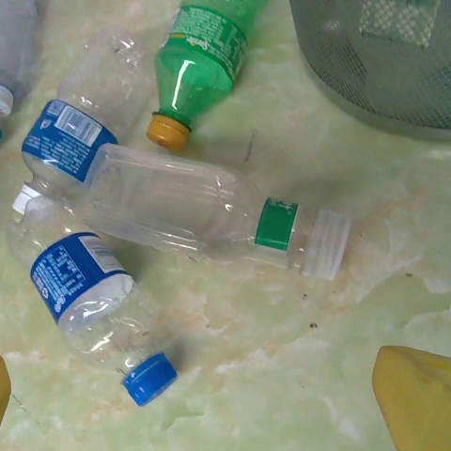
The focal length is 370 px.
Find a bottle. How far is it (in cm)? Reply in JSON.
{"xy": [202, 52], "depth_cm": 25.1}
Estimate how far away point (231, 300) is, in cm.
24.4
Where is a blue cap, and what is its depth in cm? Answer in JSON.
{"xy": [146, 382], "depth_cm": 21.2}
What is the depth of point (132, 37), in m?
0.279
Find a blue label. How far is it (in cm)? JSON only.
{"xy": [66, 136], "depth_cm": 26.4}
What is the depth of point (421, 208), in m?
0.219
